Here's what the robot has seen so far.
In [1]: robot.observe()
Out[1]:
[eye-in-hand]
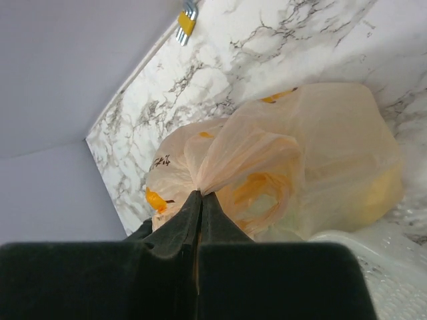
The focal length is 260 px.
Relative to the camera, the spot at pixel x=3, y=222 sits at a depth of 70.0 centimetres.
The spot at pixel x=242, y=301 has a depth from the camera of 3.0 centimetres.
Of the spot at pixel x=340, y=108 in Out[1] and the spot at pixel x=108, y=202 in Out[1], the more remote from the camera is the spot at pixel x=108, y=202 in Out[1].
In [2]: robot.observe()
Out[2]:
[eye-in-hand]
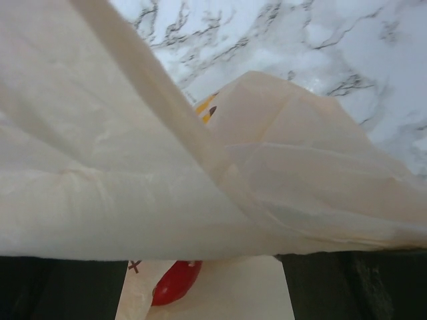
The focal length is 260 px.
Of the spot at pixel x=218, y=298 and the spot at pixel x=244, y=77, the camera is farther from the spot at pixel x=218, y=298.
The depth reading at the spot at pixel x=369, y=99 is 21.2 centimetres.
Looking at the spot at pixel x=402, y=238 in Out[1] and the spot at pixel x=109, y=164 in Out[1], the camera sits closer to the spot at pixel x=402, y=238 in Out[1].
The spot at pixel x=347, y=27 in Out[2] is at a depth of 20.3 centimetres.
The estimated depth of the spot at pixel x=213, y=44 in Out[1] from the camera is 37.8 centimetres.
